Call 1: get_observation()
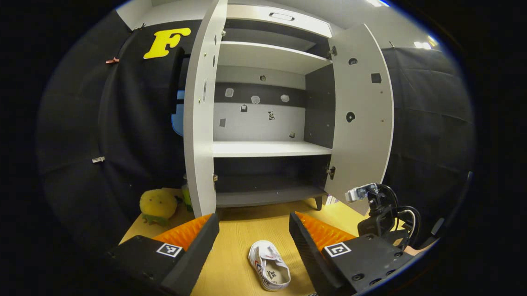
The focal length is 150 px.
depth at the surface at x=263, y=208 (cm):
62.5
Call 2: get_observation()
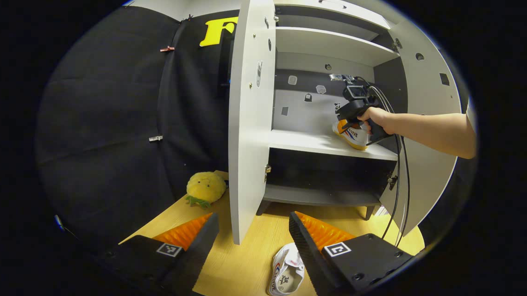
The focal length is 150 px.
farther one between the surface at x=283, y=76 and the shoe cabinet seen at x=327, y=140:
surface at x=283, y=76
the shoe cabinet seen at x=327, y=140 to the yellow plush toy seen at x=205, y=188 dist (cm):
51.6
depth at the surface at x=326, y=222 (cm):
46.7
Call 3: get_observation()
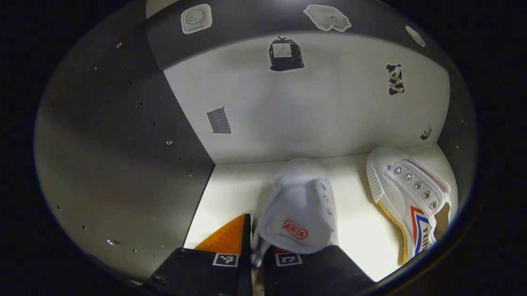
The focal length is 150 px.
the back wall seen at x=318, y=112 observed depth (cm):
16.1
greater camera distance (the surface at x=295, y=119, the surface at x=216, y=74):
surface at x=295, y=119
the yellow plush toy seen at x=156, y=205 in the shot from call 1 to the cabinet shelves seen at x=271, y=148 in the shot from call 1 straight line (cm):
51.1
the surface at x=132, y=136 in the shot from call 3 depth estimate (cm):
10.0
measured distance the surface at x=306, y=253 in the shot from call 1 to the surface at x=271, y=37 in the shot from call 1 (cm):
85.4
